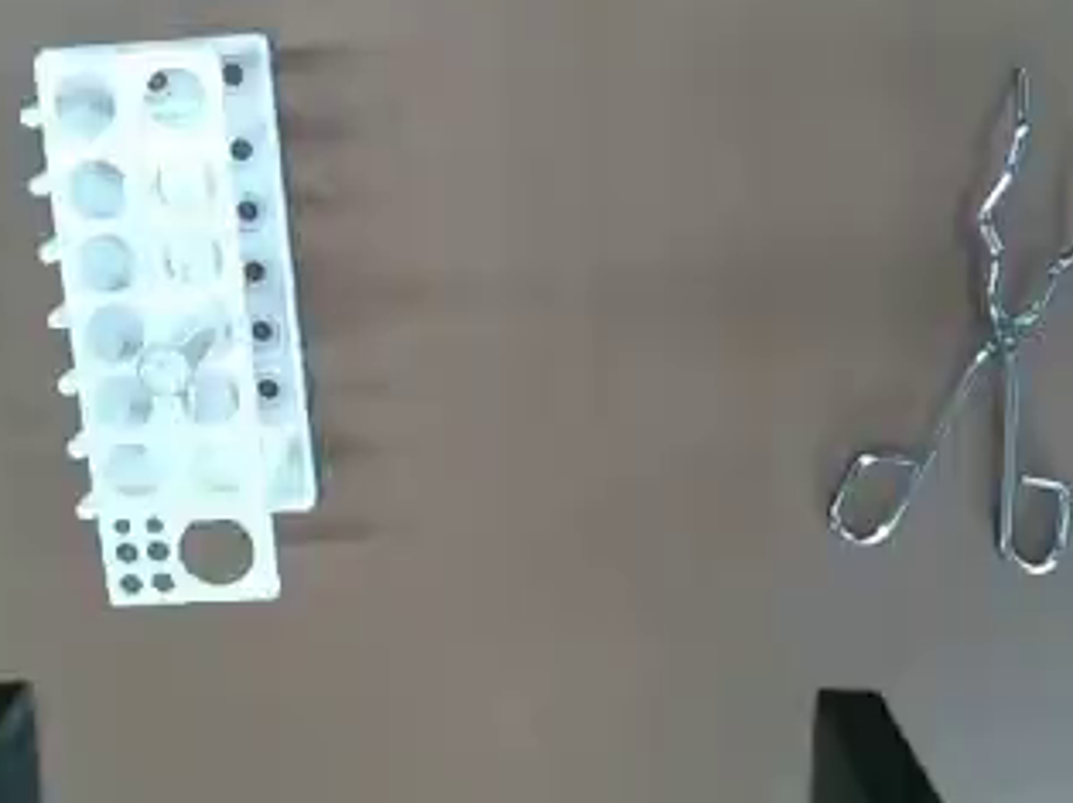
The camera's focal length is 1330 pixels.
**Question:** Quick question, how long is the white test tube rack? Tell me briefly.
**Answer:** Measured end to end, the white test tube rack is approximately 225 millimeters.

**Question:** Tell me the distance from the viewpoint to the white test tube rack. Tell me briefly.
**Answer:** In this image, the depth of the white test tube rack is roughly 513 millimeters.

